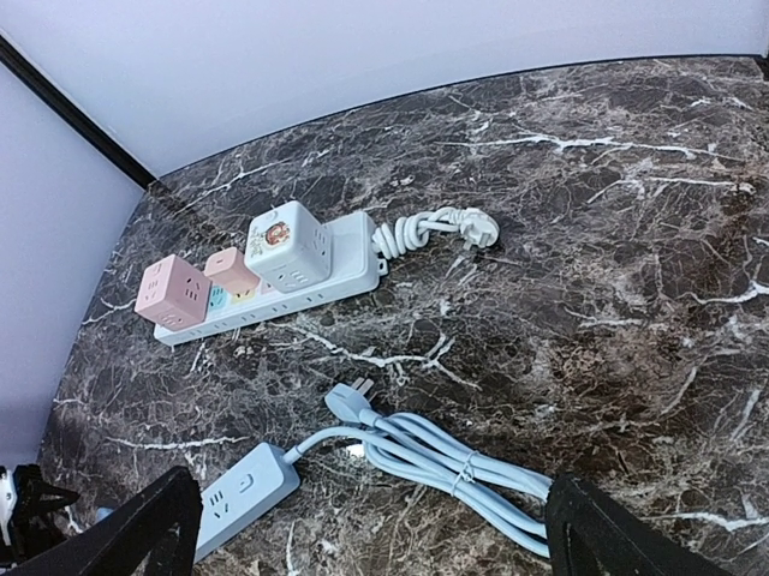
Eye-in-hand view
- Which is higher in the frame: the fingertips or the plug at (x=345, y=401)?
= the plug at (x=345, y=401)
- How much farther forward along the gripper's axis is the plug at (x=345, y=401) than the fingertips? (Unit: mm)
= 171
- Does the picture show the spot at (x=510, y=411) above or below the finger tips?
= above
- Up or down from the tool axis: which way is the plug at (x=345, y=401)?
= down
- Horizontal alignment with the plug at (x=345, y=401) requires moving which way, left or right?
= left
